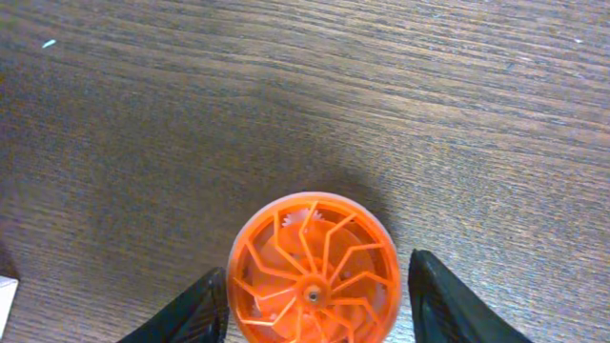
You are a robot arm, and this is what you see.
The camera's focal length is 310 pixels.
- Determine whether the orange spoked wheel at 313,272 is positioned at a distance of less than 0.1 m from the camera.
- Yes.
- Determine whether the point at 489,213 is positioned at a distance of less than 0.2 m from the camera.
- Yes.
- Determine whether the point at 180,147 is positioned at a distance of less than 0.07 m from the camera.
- No.
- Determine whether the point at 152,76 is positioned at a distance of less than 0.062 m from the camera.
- No.
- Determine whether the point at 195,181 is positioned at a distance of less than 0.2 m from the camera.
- Yes.
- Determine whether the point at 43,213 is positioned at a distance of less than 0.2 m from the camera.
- Yes.
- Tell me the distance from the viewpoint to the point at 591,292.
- 0.108 m.
